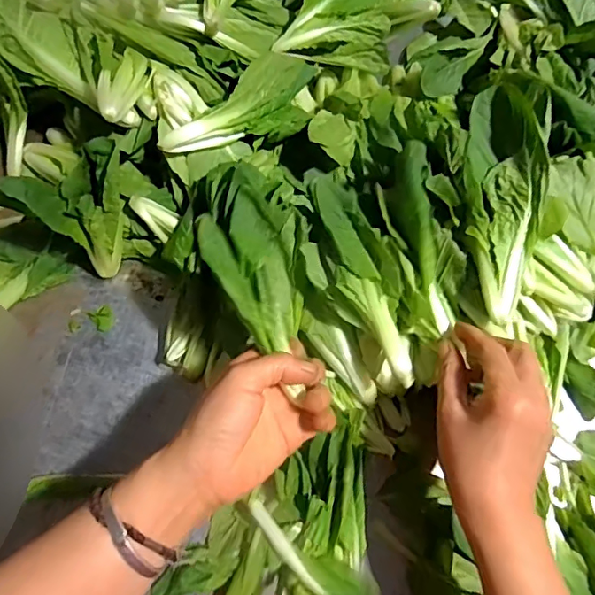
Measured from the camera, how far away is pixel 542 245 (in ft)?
1.37

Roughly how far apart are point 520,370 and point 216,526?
0.26 meters

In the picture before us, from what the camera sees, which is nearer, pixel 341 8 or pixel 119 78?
pixel 119 78

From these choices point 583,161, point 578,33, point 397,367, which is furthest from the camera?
point 578,33

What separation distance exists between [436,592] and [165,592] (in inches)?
8.16

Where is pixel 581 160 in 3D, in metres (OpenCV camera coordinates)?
(0.243, -0.119, 0.426)

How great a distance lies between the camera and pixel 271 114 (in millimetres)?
459

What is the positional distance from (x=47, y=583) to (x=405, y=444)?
0.28 metres

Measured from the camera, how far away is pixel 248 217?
380mm

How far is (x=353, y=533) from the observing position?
0.41m

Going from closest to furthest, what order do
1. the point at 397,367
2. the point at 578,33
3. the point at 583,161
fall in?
1. the point at 397,367
2. the point at 583,161
3. the point at 578,33

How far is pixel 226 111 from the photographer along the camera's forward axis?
439 millimetres

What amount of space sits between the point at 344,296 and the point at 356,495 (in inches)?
6.13

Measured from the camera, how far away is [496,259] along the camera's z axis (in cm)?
38.4

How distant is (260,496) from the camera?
429 millimetres

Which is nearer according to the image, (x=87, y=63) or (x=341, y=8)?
(x=87, y=63)

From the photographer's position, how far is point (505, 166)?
0.39 meters

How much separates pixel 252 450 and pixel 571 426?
0.29 metres

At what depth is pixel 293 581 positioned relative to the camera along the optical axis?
39.5 cm

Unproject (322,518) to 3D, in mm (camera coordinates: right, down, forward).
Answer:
(18, 166, 403)

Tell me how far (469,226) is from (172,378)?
28.7 cm

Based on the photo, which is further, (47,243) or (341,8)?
(341,8)

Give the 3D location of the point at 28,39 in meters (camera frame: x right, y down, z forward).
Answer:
(-0.249, -0.239, 0.434)
